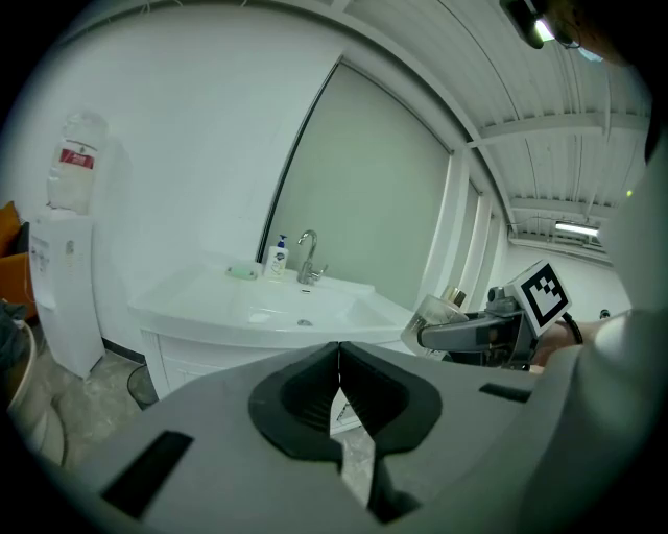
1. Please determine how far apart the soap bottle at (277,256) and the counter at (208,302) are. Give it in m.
0.371 meters
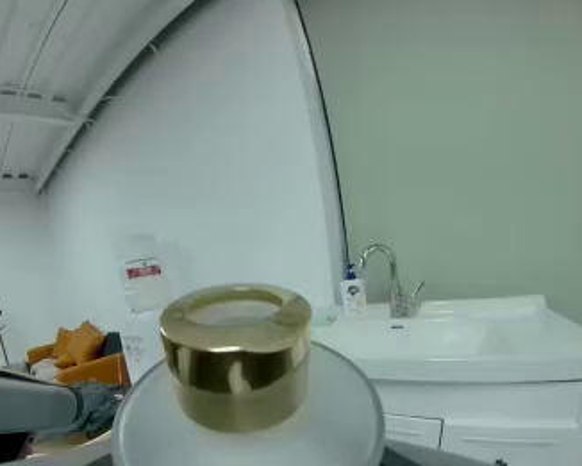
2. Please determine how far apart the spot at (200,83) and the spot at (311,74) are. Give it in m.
0.667 meters
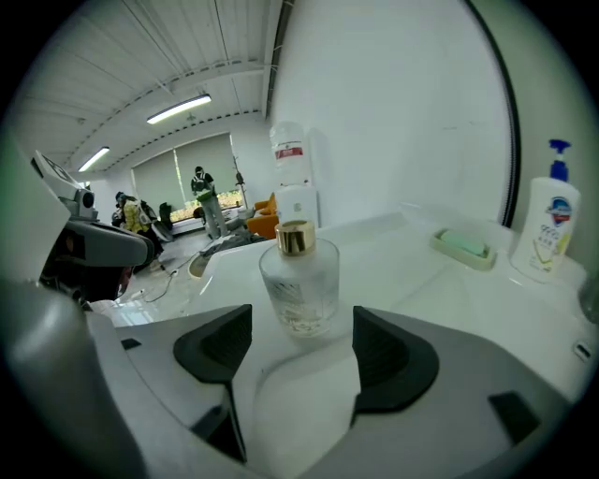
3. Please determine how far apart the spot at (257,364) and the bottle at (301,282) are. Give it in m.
0.097 meters
